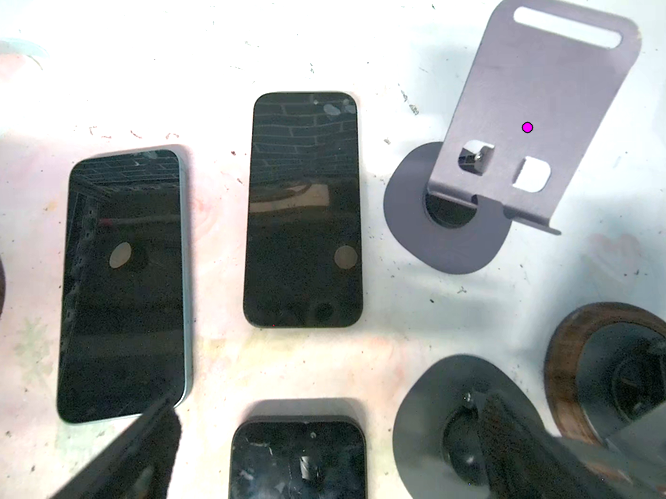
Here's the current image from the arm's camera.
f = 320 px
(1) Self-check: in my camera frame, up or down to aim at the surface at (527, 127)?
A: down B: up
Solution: B
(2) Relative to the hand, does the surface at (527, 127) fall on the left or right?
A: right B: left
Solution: A
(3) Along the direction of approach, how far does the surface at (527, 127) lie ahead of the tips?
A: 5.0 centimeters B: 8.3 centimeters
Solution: B
